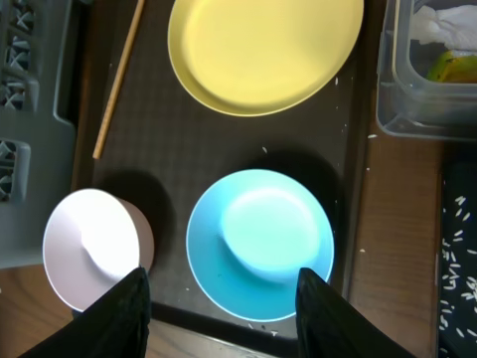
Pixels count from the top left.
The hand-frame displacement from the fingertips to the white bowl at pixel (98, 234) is 14 cm left, 14 cm down and 23 cm forward.
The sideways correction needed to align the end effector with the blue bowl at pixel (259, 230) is 4 cm right.
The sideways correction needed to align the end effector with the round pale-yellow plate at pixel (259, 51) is 4 cm right.
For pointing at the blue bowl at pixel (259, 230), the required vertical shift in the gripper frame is down.
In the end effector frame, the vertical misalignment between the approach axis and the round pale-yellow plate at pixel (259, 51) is 5 cm up.
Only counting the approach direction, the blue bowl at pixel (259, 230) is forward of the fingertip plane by 18 cm.
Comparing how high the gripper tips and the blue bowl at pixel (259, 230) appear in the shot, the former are lower.
